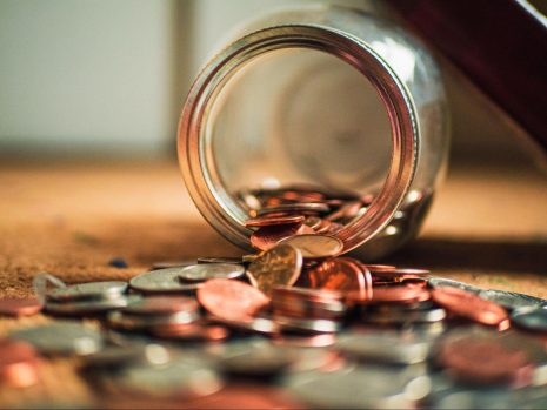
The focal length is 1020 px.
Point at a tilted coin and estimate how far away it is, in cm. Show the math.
Location: (168, 380)
Edges: (112, 381), (220, 378)
Apparent size = sqrt((220 - 112)**2 + (381 - 378)**2) = 108 px
True size ~ 2.0 cm
Depth = focal length * true size / apparent size = 1020 * 2.0 / 108 = 18.9 cm
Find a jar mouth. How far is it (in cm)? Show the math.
Location: (277, 41)
Edges: (178, 135), (415, 121)
Apparent size = sqrt((415 - 178)**2 + (135 - 121)**2) = 237 px
True size ~ 6.0 cm
Depth = focal length * true size / apparent size = 1020 * 6.0 / 237 = 25.8 cm
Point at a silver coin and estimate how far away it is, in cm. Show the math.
Location: (359, 389)
Edges: (284, 383), (429, 389)
Apparent size = sqrt((429 - 284)**2 + (389 - 383)**2) = 145 px
True size ~ 2.7 cm
Depth = focal length * true size / apparent size = 1020 * 2.7 / 145 = 19.0 cm
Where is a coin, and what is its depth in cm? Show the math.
Location: (484, 361)
Edges: (439, 353), (532, 370)
Apparent size = sqrt((532 - 439)**2 + (370 - 353)**2) = 95 px
True size ~ 1.8 cm
Depth = focal length * true size / apparent size = 1020 * 1.8 / 95 = 19.3 cm
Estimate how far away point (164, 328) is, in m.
0.208
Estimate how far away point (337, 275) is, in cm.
23.1
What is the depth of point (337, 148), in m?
0.374
